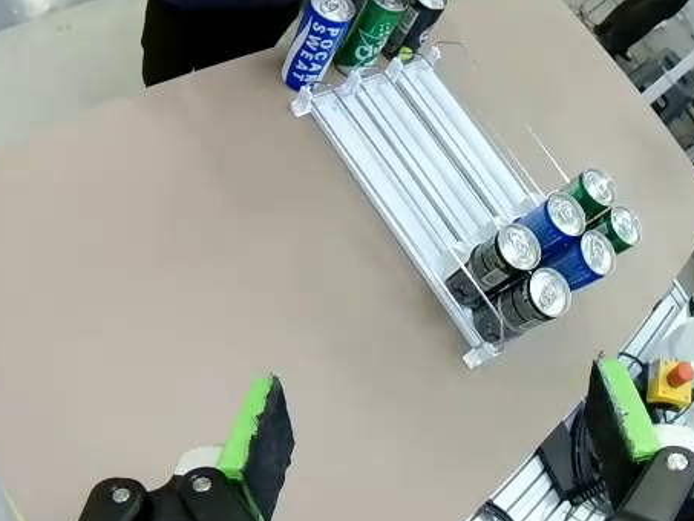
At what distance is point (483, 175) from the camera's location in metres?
0.716

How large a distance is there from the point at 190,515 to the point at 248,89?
24.22 inches

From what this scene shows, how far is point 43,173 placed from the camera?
20.60 inches

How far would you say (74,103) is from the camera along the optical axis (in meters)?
1.515

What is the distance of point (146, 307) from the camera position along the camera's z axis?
0.517 m

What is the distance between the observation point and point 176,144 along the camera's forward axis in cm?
58.9

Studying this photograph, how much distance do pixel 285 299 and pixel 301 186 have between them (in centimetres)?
13.6

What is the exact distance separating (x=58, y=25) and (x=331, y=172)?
4.951 ft

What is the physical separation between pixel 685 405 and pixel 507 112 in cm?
58.2

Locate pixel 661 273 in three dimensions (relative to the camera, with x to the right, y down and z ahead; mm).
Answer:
(499, 27, 788)

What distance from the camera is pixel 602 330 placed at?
700 millimetres

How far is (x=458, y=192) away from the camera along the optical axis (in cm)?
69.0

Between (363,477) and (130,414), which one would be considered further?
(363,477)

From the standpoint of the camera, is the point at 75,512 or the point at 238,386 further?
the point at 238,386

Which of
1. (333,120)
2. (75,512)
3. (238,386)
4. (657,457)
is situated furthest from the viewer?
(333,120)

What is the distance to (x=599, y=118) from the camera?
88.3 cm

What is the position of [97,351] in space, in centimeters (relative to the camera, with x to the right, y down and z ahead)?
(-23.6, 8.8, 48.5)

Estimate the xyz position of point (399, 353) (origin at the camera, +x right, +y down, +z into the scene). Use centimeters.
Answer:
(5.5, 10.0, 58.9)

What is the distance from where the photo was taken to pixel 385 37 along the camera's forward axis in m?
0.656

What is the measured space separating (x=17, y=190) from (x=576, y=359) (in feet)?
2.253

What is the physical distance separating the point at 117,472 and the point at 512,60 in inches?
32.22

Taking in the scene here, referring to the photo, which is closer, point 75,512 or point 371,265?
point 75,512

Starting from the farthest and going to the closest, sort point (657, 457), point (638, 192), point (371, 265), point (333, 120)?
1. point (638, 192)
2. point (333, 120)
3. point (371, 265)
4. point (657, 457)
